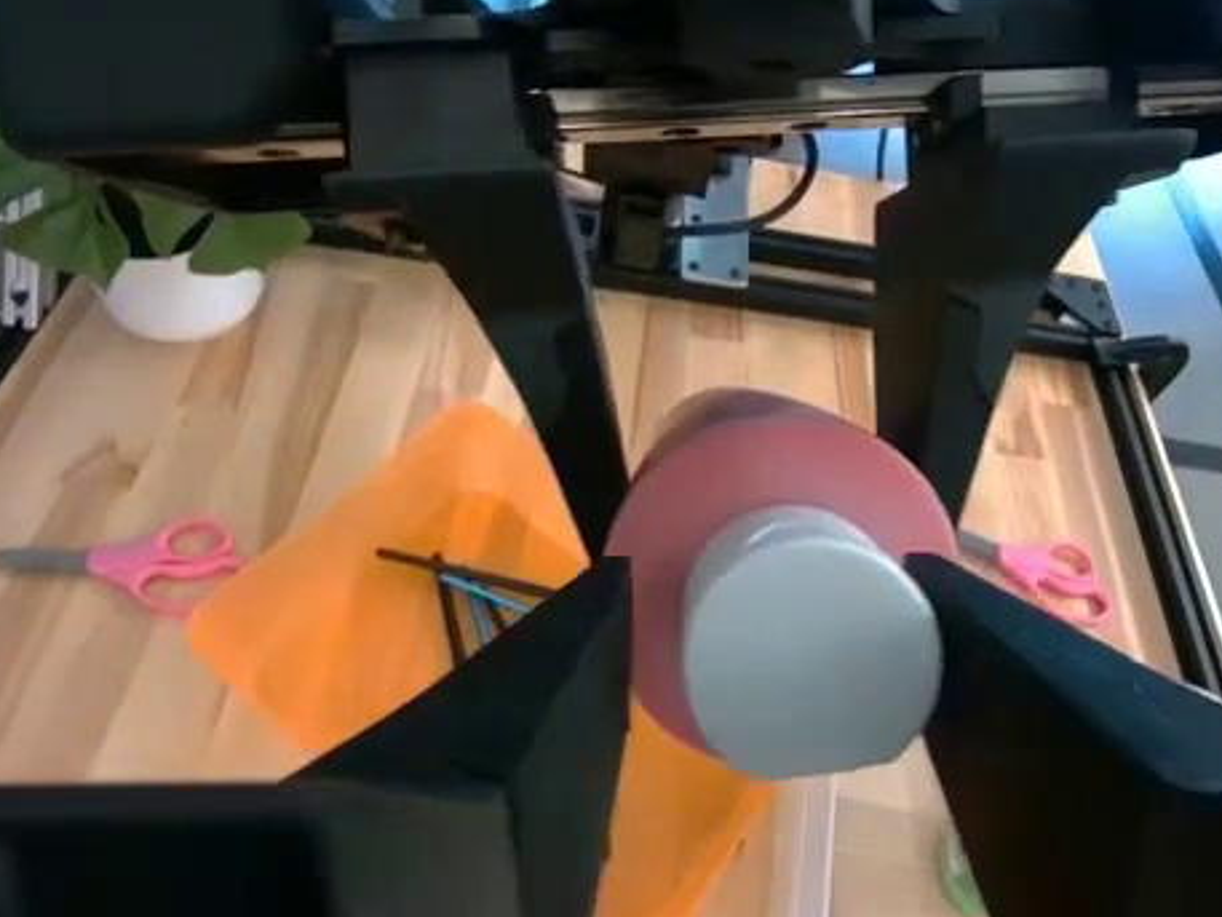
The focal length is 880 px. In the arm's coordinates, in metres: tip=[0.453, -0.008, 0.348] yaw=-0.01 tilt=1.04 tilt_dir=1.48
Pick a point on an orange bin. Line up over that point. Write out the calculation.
Orange bin: at (316, 632)
Spot straight below the gripper: (786, 601)
Error right in the image ≈ -0.171 m
Error up in the image ≈ 0.157 m (measured in the arm's xy plane; from this camera angle, the point appears below the landing spot)
Image right, in the arm's axes = (cos(yaw), sin(yaw)) = (cos(-0.01), sin(-0.01)) = (1.000, -0.010)
Image up, in the arm's axes = (-sin(yaw), cos(yaw)) = (0.010, 1.000)
Move = error right · image right + error up · image up = -0.171 · (1.000, -0.010) + 0.157 · (0.010, 1.000) = (-0.169, 0.159) m
Target = tip + move = (0.453, -0.008) + (-0.169, 0.159) = (0.284, 0.151) m
Length of the move = √((-0.169)² + 0.159²) = 0.232 m
Lined up already (within 0.02 m)? 0.232 ≥ 0.02, so no
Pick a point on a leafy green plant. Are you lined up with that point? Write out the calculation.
Leafy green plant: at (78, 236)
Spot straight below the gripper: (786, 601)
Error right in the image ≈ -0.280 m
Error up in the image ≈ 0.278 m
Image right, in the arm's axes = (cos(yaw), sin(yaw)) = (cos(-0.01), sin(-0.01)) = (1.000, -0.010)
Image up, in the arm's axes = (-sin(yaw), cos(yaw)) = (0.010, 1.000)
Move = error right · image right + error up · image up = -0.280 · (1.000, -0.010) + 0.278 · (0.010, 1.000) = (-0.277, 0.281) m
Target = tip + move = (0.453, -0.008) + (-0.277, 0.281) = (0.176, 0.273) m
Length of the move = √((-0.277)² + 0.281²) = 0.395 m
Lined up (within 0.02 m)? 0.395 ≥ 0.02, so no
